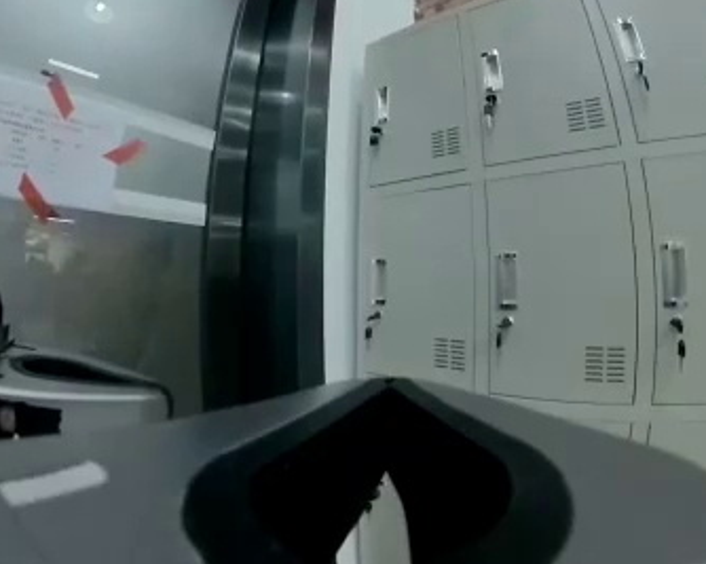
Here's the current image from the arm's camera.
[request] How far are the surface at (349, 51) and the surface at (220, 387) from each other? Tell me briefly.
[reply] About 961 millimetres.
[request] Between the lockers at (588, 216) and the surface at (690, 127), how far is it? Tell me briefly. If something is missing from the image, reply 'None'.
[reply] About 243 millimetres apart.
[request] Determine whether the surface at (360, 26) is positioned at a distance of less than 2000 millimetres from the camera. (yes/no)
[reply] Yes
